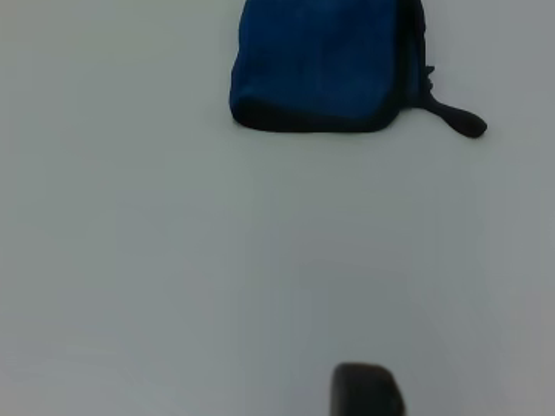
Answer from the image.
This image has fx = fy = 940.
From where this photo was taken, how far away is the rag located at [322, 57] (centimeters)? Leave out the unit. 58.7
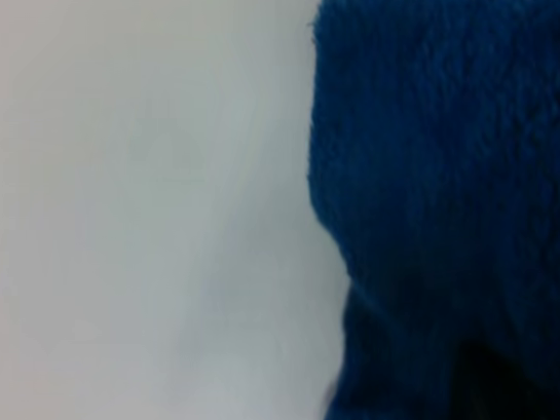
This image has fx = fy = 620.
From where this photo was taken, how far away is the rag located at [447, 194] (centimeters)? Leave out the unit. 12.4
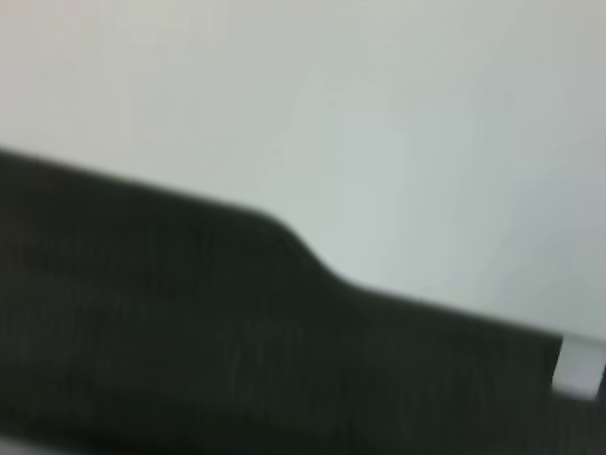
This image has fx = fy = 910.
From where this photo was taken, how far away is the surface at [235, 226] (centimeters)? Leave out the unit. 140.9
